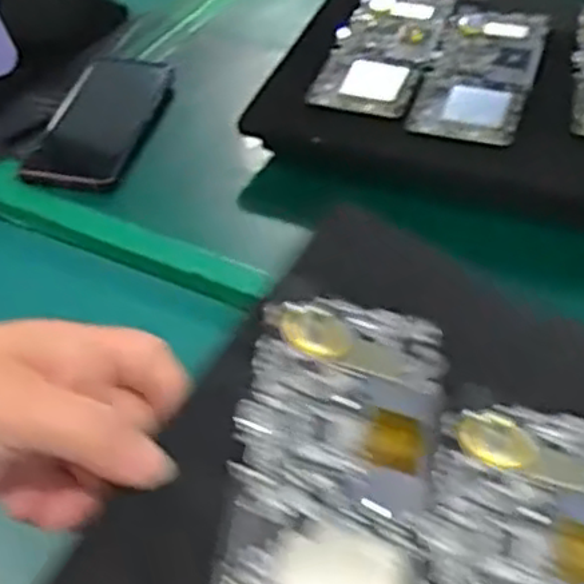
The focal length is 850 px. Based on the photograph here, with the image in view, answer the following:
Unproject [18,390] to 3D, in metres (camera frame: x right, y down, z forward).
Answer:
(-0.088, 0.032, 0.269)

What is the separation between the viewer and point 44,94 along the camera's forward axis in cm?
67.9

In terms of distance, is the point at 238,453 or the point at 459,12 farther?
the point at 459,12

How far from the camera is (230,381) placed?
1.076 ft

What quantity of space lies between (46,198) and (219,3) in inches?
12.18

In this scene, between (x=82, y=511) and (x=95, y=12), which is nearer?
(x=82, y=511)

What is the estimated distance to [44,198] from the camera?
0.604 meters

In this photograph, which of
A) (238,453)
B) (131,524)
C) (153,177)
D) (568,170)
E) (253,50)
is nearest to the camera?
(131,524)

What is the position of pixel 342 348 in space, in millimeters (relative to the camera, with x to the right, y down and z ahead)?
(20, 23, 345)

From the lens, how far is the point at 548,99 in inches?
23.68

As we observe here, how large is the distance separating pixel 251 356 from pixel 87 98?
409 millimetres

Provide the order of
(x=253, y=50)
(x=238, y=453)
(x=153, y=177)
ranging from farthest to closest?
(x=253, y=50) → (x=153, y=177) → (x=238, y=453)

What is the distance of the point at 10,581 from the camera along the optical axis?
41.9 cm

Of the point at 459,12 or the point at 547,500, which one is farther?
the point at 459,12

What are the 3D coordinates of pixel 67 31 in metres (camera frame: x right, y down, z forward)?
(-0.196, -0.226, 0.751)

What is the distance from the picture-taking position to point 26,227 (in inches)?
23.84

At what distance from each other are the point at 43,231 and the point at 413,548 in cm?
39.0

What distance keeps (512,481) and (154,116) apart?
1.504 feet

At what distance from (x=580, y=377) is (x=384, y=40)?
0.344 meters

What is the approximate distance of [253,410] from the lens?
1.052 ft

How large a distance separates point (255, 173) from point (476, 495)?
37.0 cm

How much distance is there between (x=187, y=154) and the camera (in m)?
0.656

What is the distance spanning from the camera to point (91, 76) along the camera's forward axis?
2.252 ft
